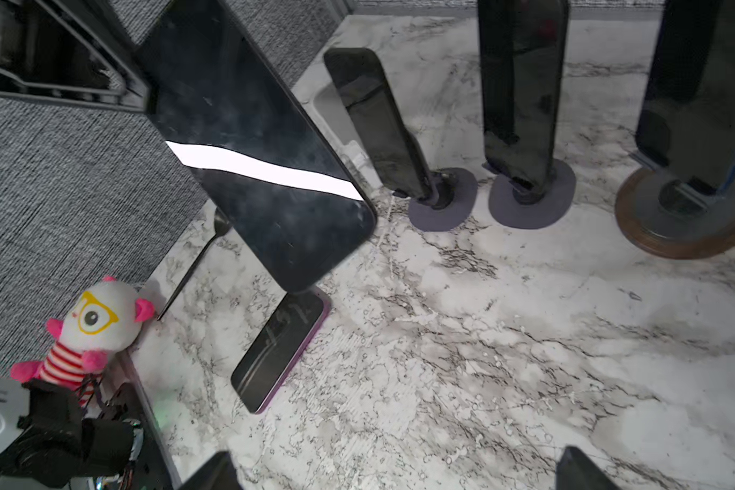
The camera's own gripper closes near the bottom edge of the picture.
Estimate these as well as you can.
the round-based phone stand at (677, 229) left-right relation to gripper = right
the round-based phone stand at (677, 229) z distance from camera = 28.8 centimeters
